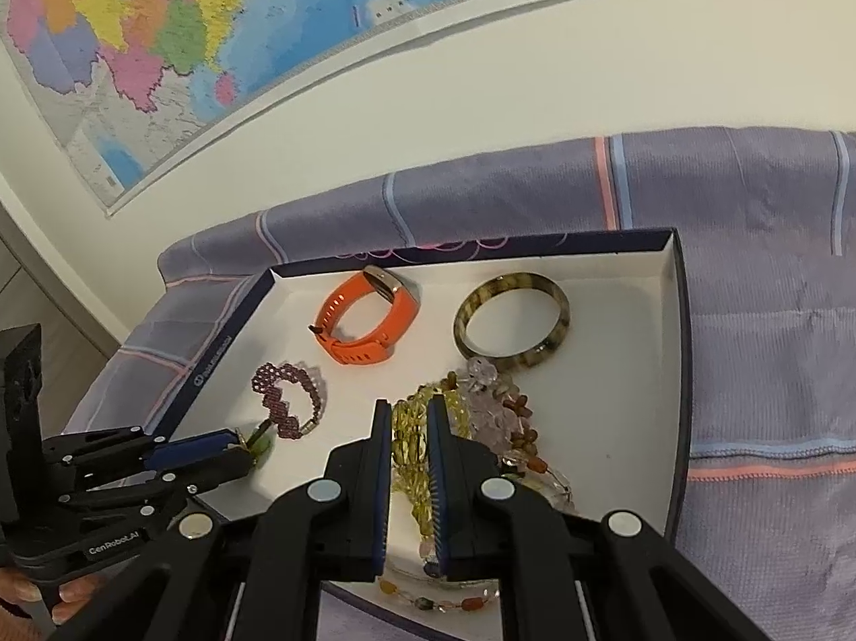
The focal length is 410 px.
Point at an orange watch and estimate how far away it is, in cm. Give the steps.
Position in the image: (368, 350)
Endpoints: (336, 360), (393, 275)
Span in pixels = sqrt((393 - 336)**2 + (360 - 275)**2) = 102 px
Physical span ~ 6.1 cm
Depth = focal length * physical span / span in pixels = 410 * 6.1 / 102 = 24.5 cm
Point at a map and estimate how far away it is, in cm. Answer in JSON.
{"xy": [125, 37], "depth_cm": 29.4}
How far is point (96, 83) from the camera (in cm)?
36.6
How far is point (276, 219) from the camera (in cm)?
39.8
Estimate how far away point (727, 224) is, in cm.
19.5
